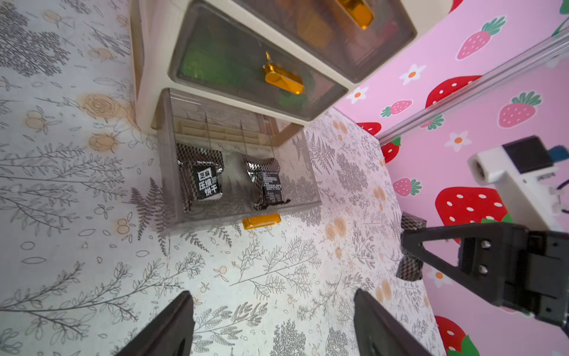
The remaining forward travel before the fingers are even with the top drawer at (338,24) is 0.135 m.
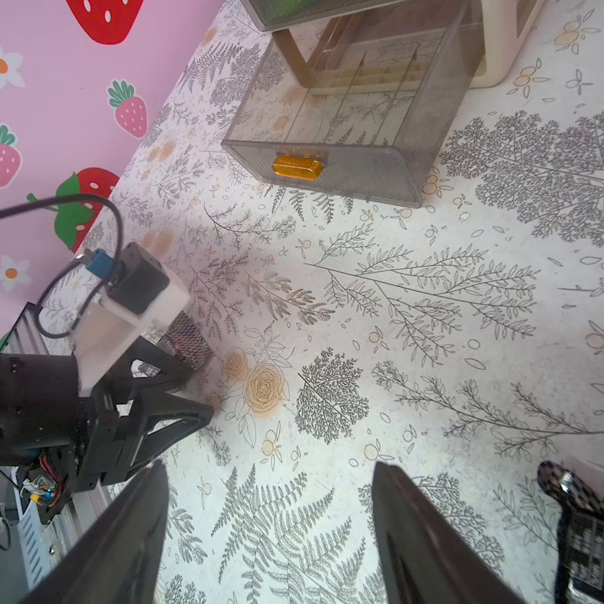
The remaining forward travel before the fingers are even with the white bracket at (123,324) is 0.126 m.
